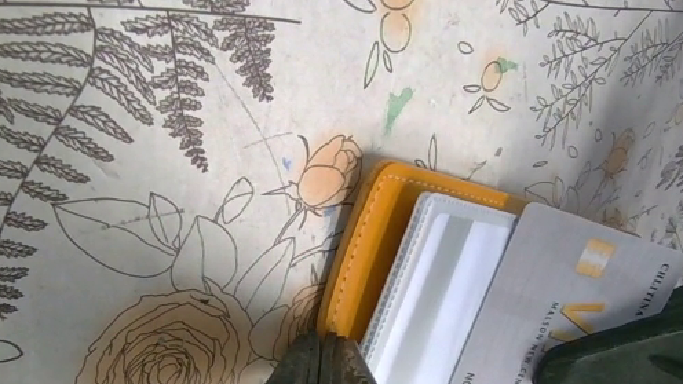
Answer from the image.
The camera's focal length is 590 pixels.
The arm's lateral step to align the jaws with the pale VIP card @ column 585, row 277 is eight centimetres to the right.
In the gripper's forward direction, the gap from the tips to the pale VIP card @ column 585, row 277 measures three centimetres.
